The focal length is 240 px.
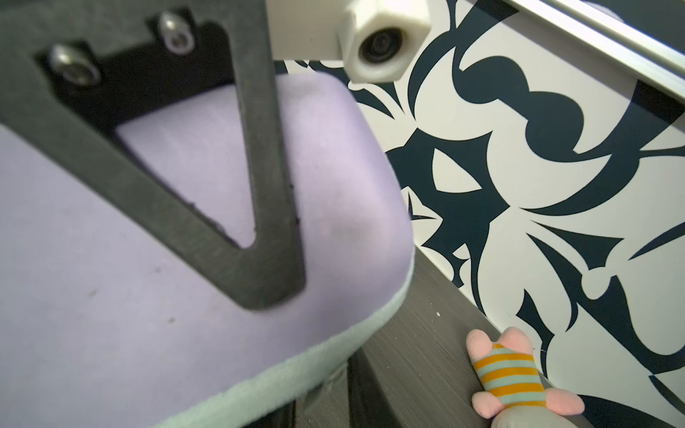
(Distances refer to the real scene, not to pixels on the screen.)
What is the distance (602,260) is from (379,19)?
1.809 ft

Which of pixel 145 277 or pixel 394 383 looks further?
pixel 394 383

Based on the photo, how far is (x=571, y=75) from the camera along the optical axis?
0.359 m

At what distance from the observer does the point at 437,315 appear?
1.417ft

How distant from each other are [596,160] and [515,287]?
246 mm

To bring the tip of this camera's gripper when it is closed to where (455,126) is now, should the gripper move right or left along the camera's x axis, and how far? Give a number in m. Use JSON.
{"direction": "right", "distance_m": 0.245}

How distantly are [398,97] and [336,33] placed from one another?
0.482 m

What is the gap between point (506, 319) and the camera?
1.671ft

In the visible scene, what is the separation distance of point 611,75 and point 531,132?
103 millimetres

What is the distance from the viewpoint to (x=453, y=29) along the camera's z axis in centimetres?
42.9

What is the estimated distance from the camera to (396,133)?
545 millimetres

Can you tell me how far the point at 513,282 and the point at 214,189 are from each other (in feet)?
1.964

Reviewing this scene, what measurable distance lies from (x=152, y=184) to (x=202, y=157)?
1.2 cm

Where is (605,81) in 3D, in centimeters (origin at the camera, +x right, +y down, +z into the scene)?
(39.3, -17.9, 34.2)

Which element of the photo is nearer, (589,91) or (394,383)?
(394,383)

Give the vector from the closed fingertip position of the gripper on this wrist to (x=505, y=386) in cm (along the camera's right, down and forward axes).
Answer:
(25.3, 17.8, 24.9)

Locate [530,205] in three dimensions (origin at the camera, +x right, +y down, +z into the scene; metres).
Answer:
(0.365, -0.017, 0.435)

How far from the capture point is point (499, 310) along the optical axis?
1.681 feet

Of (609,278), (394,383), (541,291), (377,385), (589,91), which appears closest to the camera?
(377,385)

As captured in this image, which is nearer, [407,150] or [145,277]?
[145,277]

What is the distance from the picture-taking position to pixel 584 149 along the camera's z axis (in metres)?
0.374

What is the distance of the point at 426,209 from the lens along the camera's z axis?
1.803 ft

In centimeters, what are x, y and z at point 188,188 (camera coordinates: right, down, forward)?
(-3.4, -0.6, 5.8)

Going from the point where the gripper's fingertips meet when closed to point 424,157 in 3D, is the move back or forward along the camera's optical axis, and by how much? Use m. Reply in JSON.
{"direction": "forward", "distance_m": 0.427}

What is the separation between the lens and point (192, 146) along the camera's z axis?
61 mm

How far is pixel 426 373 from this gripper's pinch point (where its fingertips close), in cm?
33.2

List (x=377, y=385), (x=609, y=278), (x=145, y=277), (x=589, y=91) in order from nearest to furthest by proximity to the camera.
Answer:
(x=145, y=277)
(x=377, y=385)
(x=589, y=91)
(x=609, y=278)
